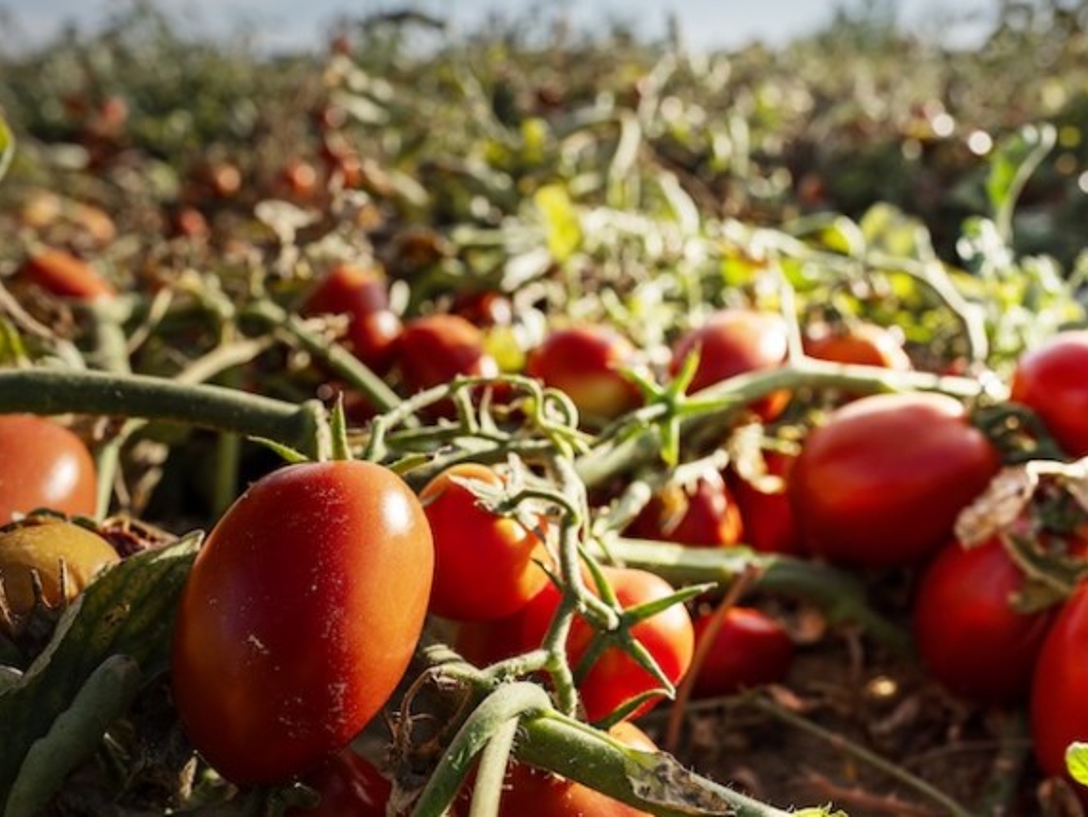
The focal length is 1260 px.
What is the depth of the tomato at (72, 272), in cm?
49.3
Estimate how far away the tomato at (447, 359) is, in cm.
43.8
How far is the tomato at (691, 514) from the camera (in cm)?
38.6
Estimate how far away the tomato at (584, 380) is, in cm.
41.3
